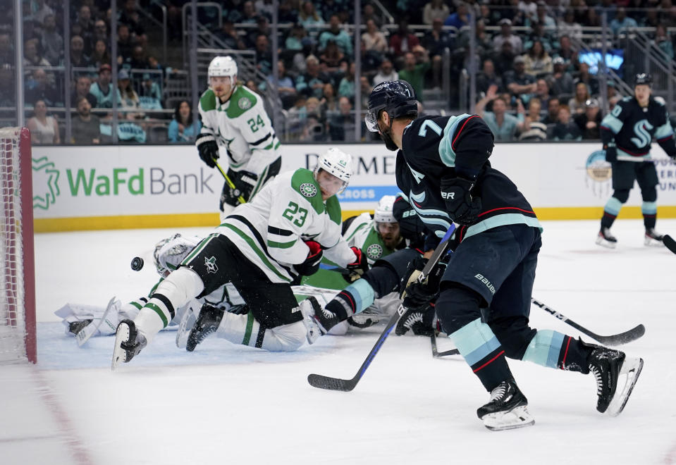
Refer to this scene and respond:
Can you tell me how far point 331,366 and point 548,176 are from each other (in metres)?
11.9

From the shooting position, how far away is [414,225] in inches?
301

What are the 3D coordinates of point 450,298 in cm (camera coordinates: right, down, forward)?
(31, 18, 482)

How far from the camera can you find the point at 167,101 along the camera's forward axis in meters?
17.0

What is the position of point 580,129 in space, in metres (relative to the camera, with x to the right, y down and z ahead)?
(2.57, -1.09, 18.66)

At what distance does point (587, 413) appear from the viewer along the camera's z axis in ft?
17.0

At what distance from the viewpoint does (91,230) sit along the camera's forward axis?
53.2 feet

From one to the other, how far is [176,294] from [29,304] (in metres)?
0.55

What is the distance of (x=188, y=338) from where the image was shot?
680 cm

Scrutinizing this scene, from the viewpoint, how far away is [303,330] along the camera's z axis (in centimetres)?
690

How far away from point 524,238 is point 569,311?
384cm

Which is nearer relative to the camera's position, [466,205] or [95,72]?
[466,205]

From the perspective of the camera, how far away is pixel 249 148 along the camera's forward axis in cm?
1042

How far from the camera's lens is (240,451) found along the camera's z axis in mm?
4465

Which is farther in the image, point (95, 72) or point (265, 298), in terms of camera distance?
point (95, 72)

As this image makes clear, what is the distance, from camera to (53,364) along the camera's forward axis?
21.2 feet

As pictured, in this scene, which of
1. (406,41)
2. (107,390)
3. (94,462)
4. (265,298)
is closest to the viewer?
(94,462)

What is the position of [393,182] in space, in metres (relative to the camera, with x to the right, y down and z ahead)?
(0.56, -0.50, 17.61)

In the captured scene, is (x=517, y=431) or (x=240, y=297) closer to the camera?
(x=517, y=431)

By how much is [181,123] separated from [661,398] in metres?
11.6

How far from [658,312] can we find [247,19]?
1055 cm

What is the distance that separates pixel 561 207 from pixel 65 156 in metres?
5.37

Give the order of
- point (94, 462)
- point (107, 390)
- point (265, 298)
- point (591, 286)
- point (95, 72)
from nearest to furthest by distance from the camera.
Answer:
point (94, 462) → point (107, 390) → point (265, 298) → point (591, 286) → point (95, 72)
